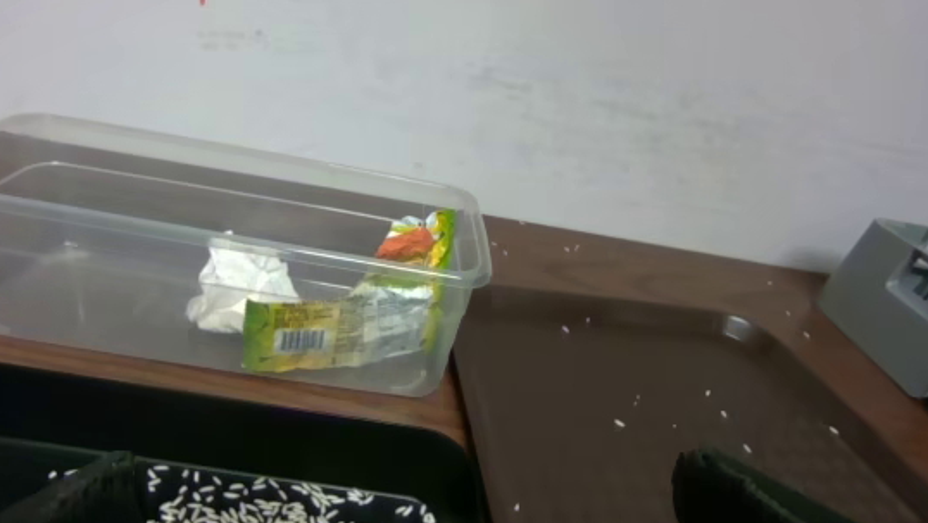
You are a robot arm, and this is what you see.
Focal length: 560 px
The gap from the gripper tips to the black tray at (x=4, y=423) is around 0.27 m.
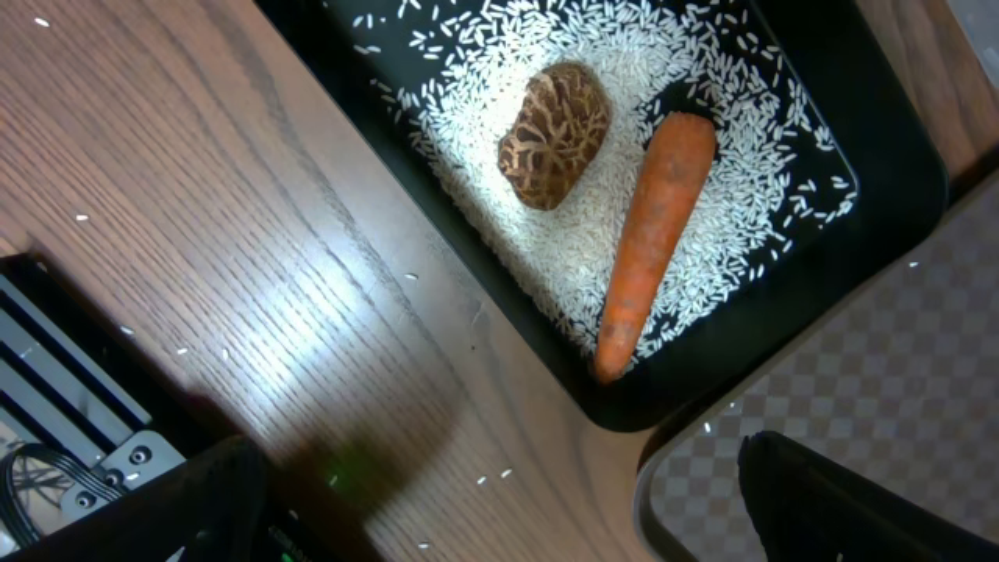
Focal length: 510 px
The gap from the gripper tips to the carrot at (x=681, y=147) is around 0.17 m.
